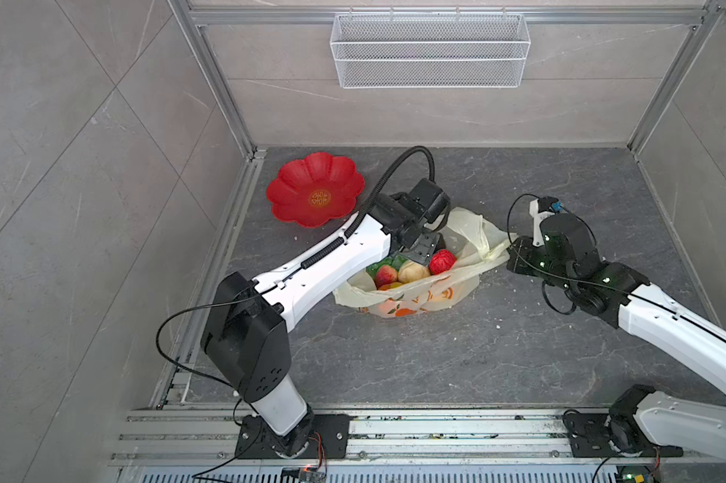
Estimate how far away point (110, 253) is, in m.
0.725
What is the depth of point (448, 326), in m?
0.887
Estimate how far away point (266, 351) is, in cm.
43.1
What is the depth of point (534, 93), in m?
1.124
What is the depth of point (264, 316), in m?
0.433
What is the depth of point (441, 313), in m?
0.901
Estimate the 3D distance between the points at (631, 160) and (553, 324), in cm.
62.6
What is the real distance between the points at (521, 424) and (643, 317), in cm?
38.9
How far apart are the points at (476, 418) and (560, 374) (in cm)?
19.3
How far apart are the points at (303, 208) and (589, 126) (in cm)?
85.7
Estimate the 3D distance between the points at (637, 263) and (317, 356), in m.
0.773
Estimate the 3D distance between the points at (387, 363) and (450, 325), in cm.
15.3
